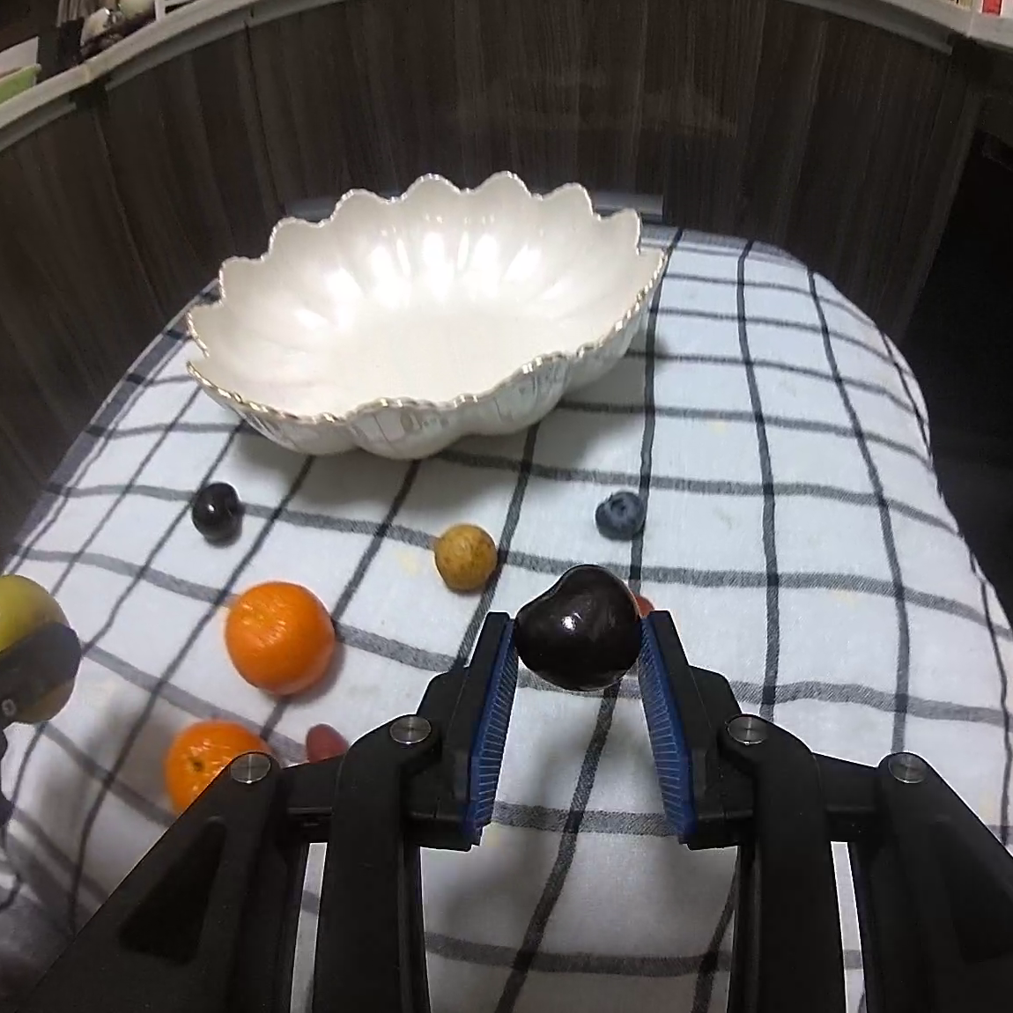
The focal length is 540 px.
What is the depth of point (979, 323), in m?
0.513
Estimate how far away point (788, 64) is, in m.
0.481
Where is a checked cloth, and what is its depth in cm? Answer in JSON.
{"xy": [812, 568], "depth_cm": 22.5}
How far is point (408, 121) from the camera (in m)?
0.588
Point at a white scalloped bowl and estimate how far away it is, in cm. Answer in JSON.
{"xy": [425, 318], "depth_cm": 35.0}
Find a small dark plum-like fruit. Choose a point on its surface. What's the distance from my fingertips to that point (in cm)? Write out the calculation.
Where the fingertips would meet: pixel (581, 631), depth ≈ 12.9 cm
Small dark plum-like fruit: pixel (577, 636), depth ≈ 11.2 cm
Forward = object depth - fingertip depth = 11.2 - 12.9 = -1.7 cm
Right of the fingertips ≈ -0.1 cm
Down from the fingertips ≈ -0.4 cm
Total distance = √(forward² + right² + down²) = √((-1.7)² + (-0.1)² + (-0.4)²) = 1.7 cm
